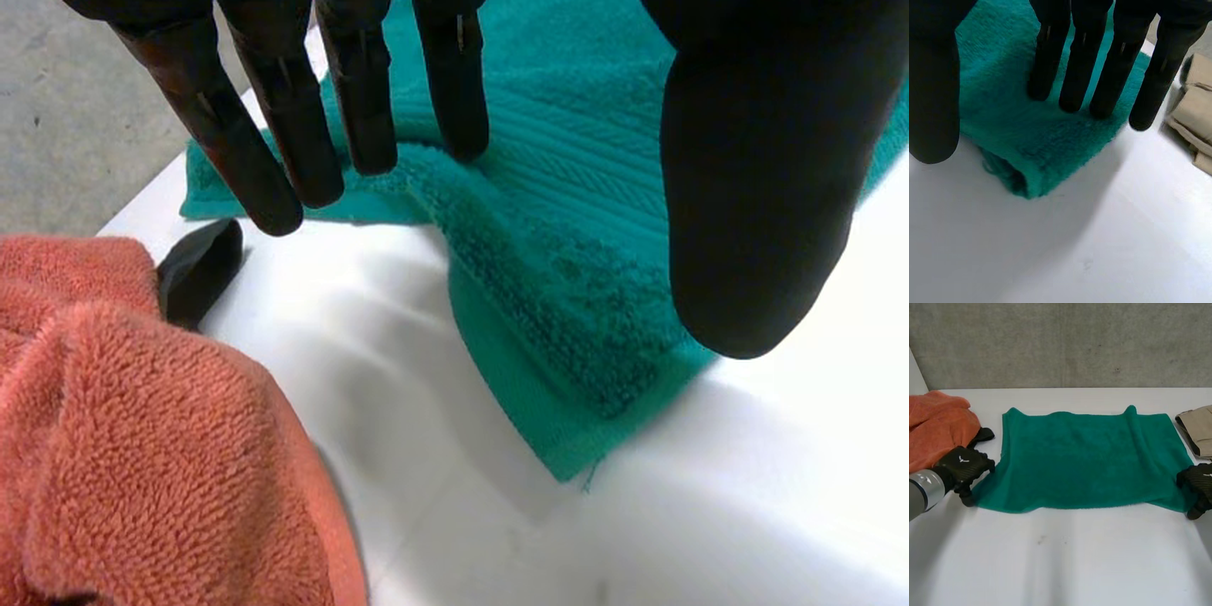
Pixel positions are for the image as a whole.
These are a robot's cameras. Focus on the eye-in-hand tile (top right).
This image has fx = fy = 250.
### How far into the scene is the surface at x=1047, y=201, counting from the camera?
A. 261 mm
B. 122 mm
C. 57 mm
B

### How far are the surface at x=1008, y=260 and the surface at x=1102, y=263 from each other?
A. 46 mm
B. 69 mm
A

### Please give distance of the surface at x=1032, y=188 from the surface at x=1067, y=279.
A. 15 mm
B. 9 mm
C. 25 mm
D. 43 mm
D

### Estimate the distance from the camera to the surface at x=1051, y=232.
A. 115 mm
B. 66 mm
A

### Please verify whether the lens is less than 200 mm from the surface at x=1032, y=188.
A. No
B. Yes
B

### depth of the surface at x=937, y=165
A. 108 mm
B. 53 mm
A

### If I'm looking through this camera, how far away is the surface at x=1102, y=263?
A. 220 mm
B. 119 mm
B

